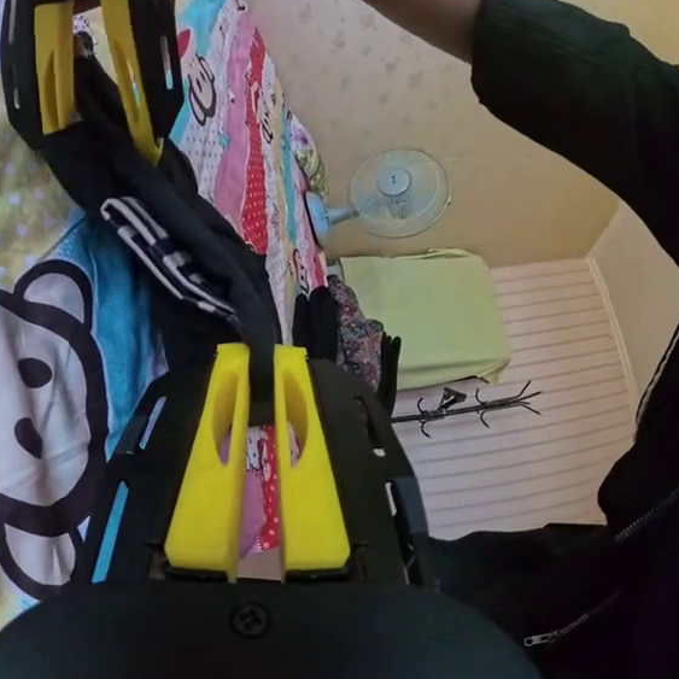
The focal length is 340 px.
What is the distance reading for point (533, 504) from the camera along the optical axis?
2181 mm

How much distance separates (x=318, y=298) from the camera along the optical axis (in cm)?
87.3

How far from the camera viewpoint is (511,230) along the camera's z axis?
93.24 inches

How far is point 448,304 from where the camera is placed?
7.723ft

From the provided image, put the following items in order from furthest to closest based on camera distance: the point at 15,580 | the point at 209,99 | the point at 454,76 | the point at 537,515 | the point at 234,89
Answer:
1. the point at 537,515
2. the point at 454,76
3. the point at 234,89
4. the point at 209,99
5. the point at 15,580

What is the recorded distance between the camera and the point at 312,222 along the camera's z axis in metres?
1.353

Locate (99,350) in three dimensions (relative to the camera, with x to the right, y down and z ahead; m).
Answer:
(-0.152, 0.006, 0.181)

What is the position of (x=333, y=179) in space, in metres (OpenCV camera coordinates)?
(-0.006, -0.858, 1.730)

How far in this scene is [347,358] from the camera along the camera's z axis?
810mm

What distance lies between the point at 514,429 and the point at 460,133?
1.986 meters

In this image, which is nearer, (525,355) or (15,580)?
(15,580)

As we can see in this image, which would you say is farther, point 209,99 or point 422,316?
point 422,316

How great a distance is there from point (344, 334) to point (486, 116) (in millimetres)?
1485

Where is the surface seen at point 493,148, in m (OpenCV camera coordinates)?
(0.902, -1.046, 1.672)

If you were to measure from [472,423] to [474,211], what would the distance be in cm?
145.9

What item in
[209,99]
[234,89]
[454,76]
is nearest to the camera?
[209,99]

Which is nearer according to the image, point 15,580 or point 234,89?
point 15,580

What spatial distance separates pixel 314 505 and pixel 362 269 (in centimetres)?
241.4

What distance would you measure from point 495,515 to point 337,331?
2.200 m

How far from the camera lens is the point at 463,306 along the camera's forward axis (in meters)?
2.355

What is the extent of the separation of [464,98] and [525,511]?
2.609m

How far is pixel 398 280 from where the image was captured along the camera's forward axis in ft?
7.878

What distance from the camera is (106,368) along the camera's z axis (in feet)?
0.603
